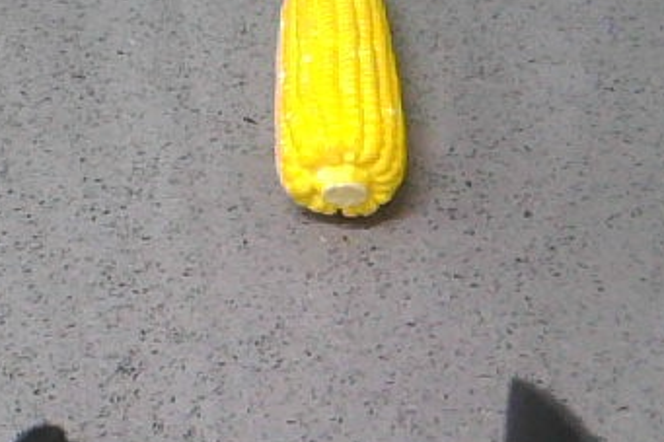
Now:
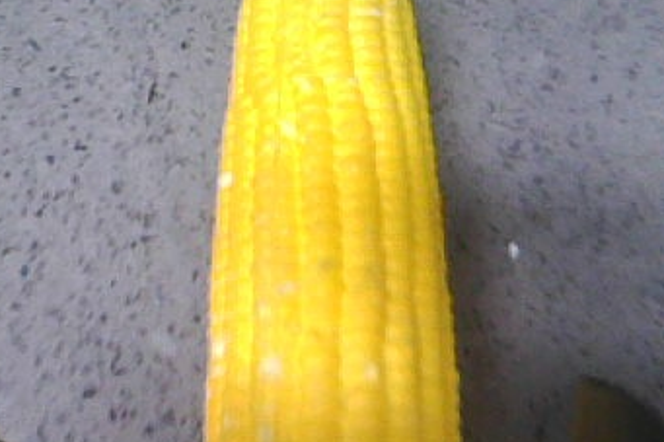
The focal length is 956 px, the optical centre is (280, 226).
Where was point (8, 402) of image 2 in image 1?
[172, 141]
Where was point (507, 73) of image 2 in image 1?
[429, 15]
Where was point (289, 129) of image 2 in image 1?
out of view
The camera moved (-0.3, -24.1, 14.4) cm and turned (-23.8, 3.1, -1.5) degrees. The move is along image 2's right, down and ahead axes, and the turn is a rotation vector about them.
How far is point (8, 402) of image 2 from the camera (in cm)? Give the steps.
Match in image 1: (172, 141)
Lens distortion: small
Corrected for the turn = (172, 141) rotated by (23.8, -3.1, 1.5) degrees = (108, -308)
Disparity in y = -308 - 402 = -710 px
Pixels from centre = -308 - 226 = -534 px
Depth = (focal length * move down - pixels from centre * move ahead) / disparity = (956 * (-24.1) - (-534) * 14.4) / (-710) = (-23039.6 - (-7689.6)) / (-710) = -15350 / (-710) = 21.6 cm
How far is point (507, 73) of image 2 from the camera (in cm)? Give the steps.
Match in image 1: (429, 15)
Lens distortion: small
Corrected for the turn = (429, 15) rotated by (23.8, -3.1, 1.5) degrees = (414, -466)
Disparity in y = -466 - 73 = -539 px
Pixels from centre = -466 - 226 = -692 px
Depth = (focal length * move down - pixels from centre * move ahead) / disparity = (956 * (-24.1) - (-692) * 14.4) / (-539) = (-23039.6 - (-9964.8)) / (-539) = -13074.8 / (-539) = 24.3 cm
